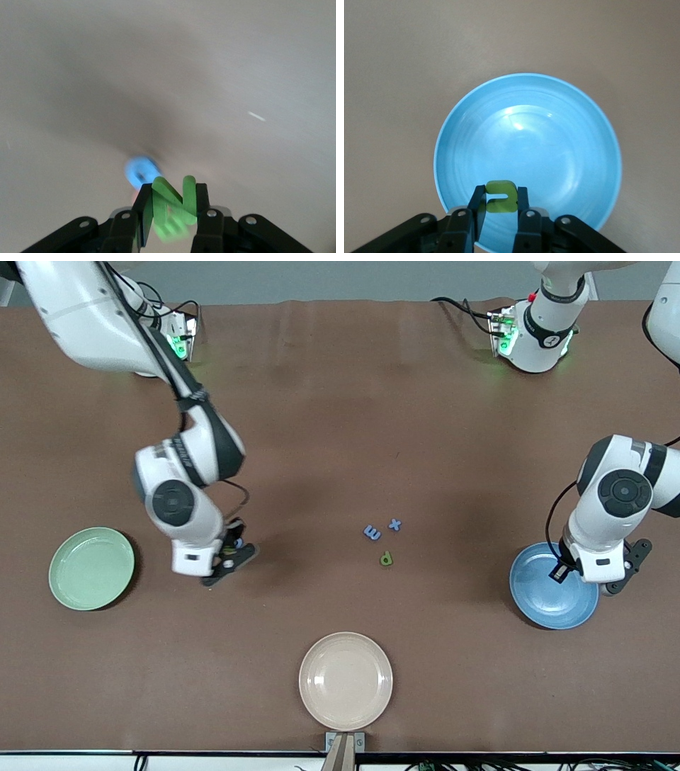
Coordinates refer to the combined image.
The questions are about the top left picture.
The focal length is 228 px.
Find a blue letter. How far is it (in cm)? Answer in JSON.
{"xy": [140, 171], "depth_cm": 22.2}
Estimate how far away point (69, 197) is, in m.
0.23
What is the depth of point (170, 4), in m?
0.19
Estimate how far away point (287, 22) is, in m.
0.19
